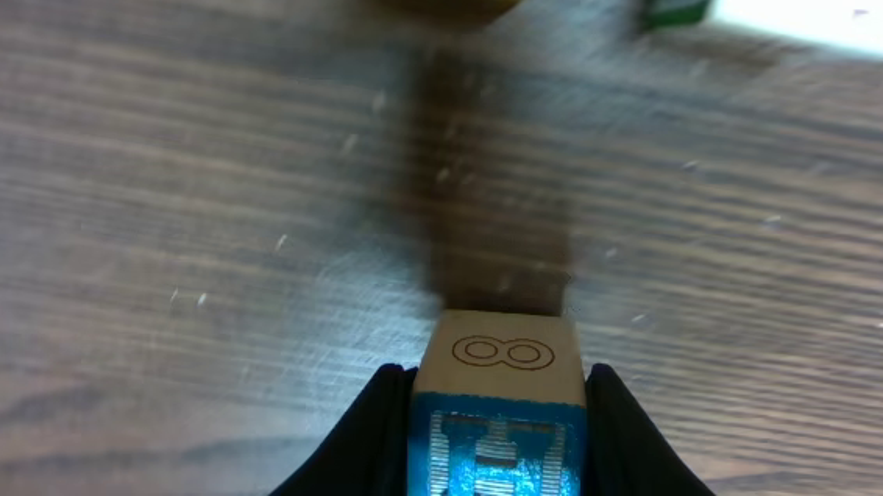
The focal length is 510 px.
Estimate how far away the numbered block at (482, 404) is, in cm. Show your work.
Real size: about 2.6 cm
Opposite edges: (412, 402), (583, 407)
Apparent size = sqrt((583 - 412)^2 + (407 - 402)^2) = 171 px
Distance = focal length * real size / apparent size = 510 * 2.6 / 171 = 7.8 cm
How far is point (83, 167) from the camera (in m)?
0.106
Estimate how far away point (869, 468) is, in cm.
13.4
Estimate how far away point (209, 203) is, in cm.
10.9
